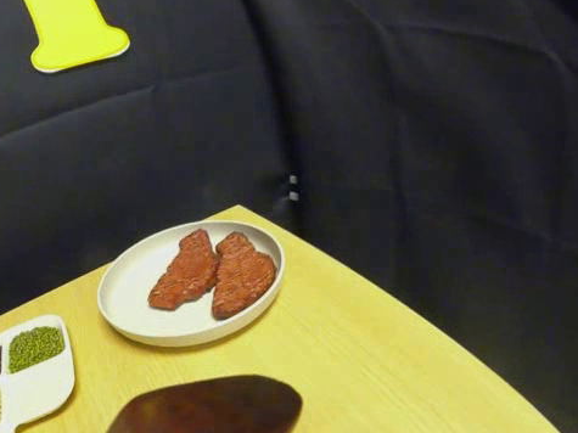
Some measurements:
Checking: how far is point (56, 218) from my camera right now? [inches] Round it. 21 in
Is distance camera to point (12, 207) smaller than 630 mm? yes
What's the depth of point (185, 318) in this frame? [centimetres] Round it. 35 cm
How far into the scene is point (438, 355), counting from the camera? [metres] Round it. 0.29 m
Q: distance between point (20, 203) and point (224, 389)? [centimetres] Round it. 56 cm
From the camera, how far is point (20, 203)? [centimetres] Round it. 48 cm
